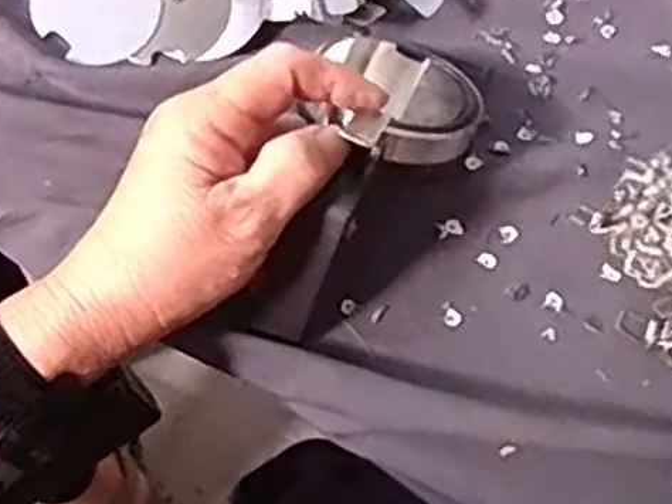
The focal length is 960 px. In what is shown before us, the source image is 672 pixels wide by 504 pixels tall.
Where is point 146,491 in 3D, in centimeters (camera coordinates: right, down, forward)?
(-15.2, 19.2, 76.1)

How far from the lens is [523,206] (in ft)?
1.327

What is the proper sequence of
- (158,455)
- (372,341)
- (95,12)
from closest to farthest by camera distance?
(372,341), (95,12), (158,455)

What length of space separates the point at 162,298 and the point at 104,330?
22 mm

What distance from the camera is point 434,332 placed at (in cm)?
38.2

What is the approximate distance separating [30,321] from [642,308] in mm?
235

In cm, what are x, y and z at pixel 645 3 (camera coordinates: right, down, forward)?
(13.9, -11.2, 44.8)

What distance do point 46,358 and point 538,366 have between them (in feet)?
0.616

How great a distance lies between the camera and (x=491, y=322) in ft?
1.270

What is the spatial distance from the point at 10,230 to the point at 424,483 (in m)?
0.194

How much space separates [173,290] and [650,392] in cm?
19.2

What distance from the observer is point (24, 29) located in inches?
16.11

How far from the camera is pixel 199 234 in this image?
1.038 feet

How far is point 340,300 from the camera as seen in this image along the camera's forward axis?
38.4 centimetres

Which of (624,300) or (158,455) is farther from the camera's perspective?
(158,455)

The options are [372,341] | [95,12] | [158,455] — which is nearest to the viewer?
[372,341]

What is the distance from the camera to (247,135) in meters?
0.334

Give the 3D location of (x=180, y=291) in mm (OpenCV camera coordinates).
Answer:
(-52, 13, 320)

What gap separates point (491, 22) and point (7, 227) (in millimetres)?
229

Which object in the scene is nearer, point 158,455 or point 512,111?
point 512,111

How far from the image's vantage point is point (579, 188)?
0.408 metres

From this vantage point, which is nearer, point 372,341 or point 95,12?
point 372,341

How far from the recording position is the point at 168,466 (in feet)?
2.724
